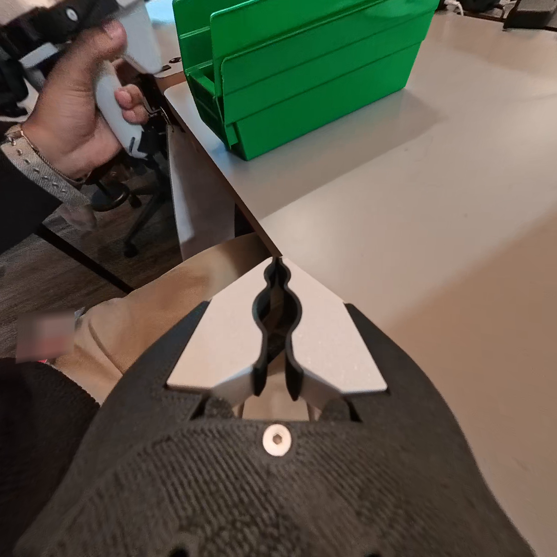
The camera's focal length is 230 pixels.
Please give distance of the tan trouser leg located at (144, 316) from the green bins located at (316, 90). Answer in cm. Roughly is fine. ~35 cm
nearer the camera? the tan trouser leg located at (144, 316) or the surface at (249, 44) The surface at (249, 44) is the nearer one.
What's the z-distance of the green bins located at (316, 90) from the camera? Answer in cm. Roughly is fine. It's 27 cm away.
